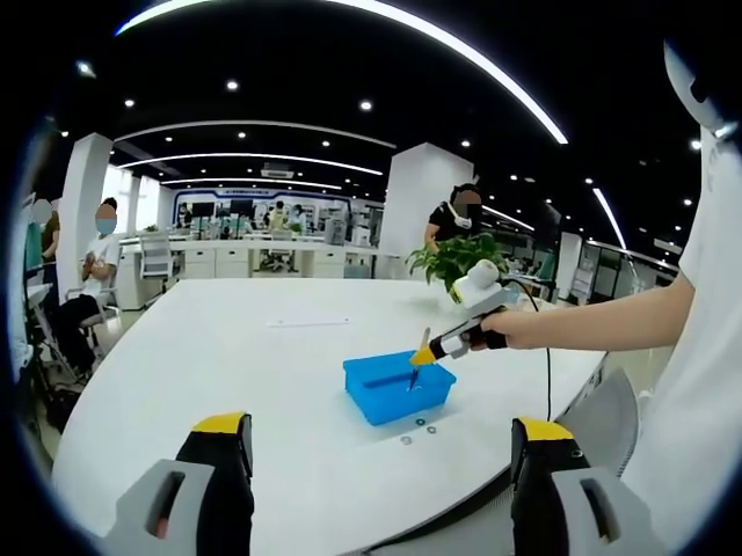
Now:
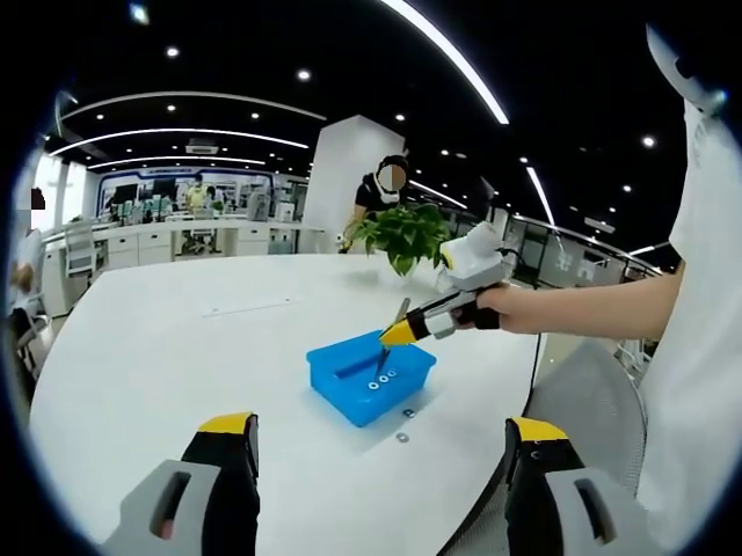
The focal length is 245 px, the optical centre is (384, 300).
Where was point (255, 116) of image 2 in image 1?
[326, 144]
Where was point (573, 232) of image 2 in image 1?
[644, 255]
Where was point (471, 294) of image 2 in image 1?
[476, 320]
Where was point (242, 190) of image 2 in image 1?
[321, 214]
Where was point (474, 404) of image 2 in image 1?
[488, 427]
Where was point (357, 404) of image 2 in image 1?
[371, 405]
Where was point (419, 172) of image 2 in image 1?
[492, 197]
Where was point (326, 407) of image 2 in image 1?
[352, 407]
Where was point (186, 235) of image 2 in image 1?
[264, 253]
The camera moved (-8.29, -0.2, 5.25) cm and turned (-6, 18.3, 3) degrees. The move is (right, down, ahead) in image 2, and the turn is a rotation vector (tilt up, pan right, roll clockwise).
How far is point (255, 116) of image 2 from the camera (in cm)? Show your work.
In image 1: (326, 144)
Lens distortion: too large to triangulate
Depth by eye ≈ 286.8 cm
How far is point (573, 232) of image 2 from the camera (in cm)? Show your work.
In image 1: (644, 255)
Lens distortion: too large to triangulate
Depth by eye ≈ 434.7 cm
